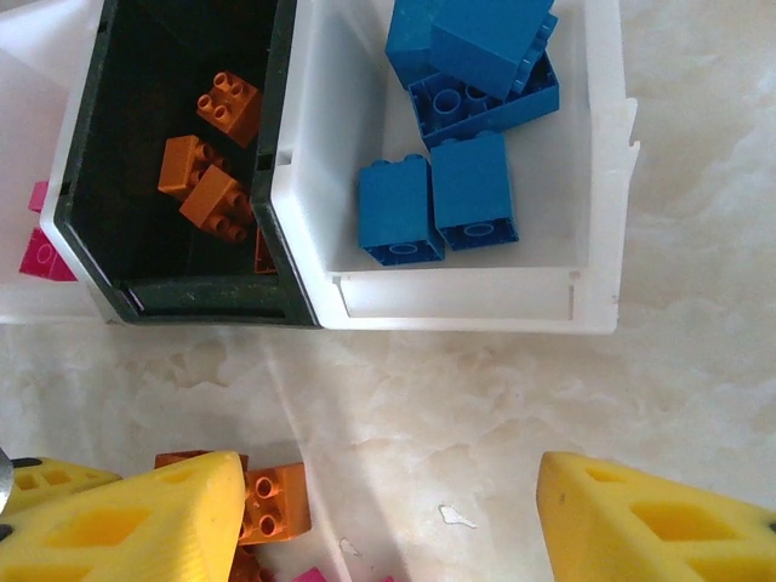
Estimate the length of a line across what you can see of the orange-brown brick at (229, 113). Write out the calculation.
Physical size ~ 3.2 cm
Edges: (218, 129), (250, 85)
Apparent size = sqrt((250 - 218)**2 + (129 - 85)**2) = 54 px
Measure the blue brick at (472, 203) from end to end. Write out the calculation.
Physical size ~ 4.7 cm
Edges: (465, 141), (478, 246)
Apparent size = sqrt((478 - 465)**2 + (246 - 141)**2) = 106 px
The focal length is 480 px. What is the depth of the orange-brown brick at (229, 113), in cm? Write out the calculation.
Distance from the camera = focal length * physical size / apparent size = 480 * 3.2 / 54 = 28.4 cm
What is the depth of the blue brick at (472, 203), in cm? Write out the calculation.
Distance from the camera = focal length * physical size / apparent size = 480 * 4.7 / 106 = 21.3 cm
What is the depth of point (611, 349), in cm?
19.8
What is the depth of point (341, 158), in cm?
21.0
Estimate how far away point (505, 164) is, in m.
0.196
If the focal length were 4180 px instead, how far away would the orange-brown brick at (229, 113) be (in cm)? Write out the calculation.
Distance from the camera = focal length * physical size / apparent size = 4180 * 3.2 / 54 = 247.7 cm
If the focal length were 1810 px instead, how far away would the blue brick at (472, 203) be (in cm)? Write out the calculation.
Distance from the camera = focal length * physical size / apparent size = 1810 * 4.7 / 106 = 80.3 cm
